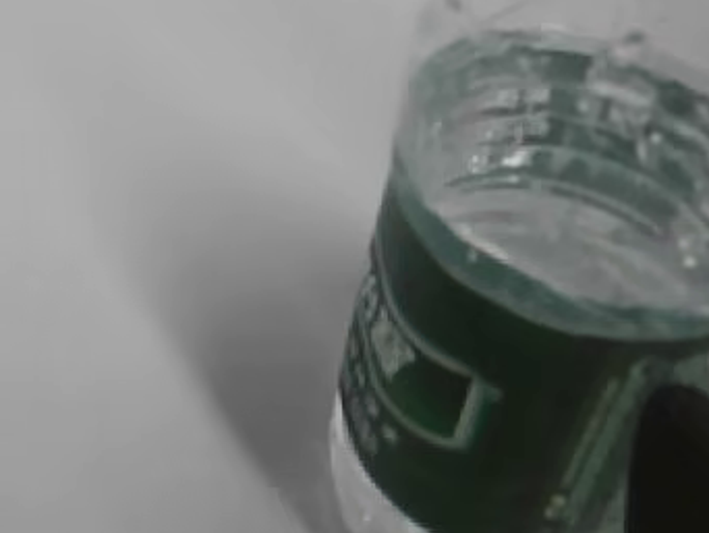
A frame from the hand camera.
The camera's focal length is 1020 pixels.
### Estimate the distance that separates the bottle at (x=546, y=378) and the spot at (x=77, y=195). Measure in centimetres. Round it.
It's about 15 cm.

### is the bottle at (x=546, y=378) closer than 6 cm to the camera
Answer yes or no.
no

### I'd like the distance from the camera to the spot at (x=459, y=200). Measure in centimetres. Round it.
Looks like 14 cm.

